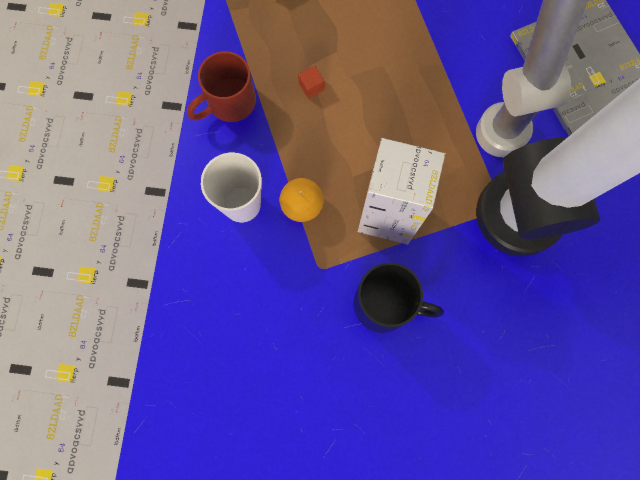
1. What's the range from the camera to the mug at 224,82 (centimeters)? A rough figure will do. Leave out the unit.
91
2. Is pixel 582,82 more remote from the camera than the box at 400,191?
Yes.
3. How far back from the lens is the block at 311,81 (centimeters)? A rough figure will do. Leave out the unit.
88
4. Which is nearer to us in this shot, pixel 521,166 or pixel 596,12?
pixel 521,166
